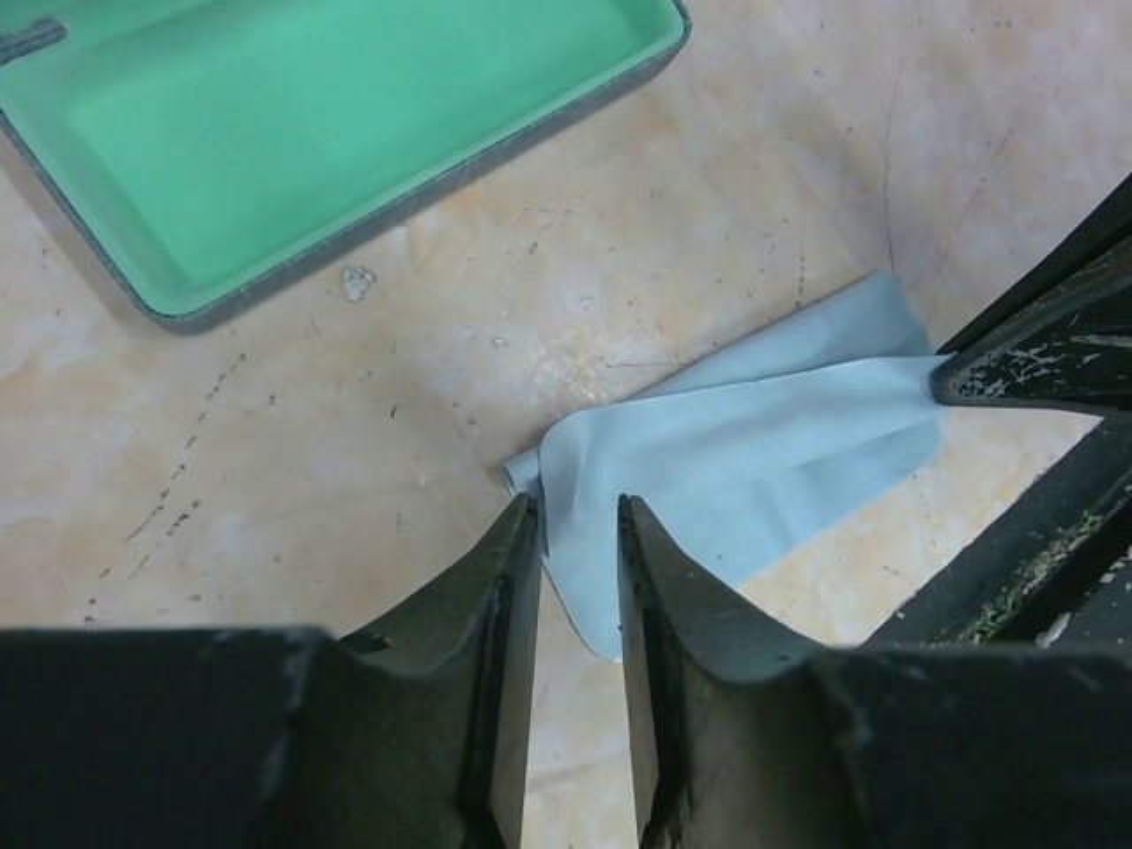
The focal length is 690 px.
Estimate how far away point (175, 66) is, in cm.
16.5
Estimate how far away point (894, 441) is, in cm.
21.6
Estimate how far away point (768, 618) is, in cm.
8.5
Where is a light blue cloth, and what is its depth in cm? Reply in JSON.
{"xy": [743, 451], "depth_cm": 19.4}
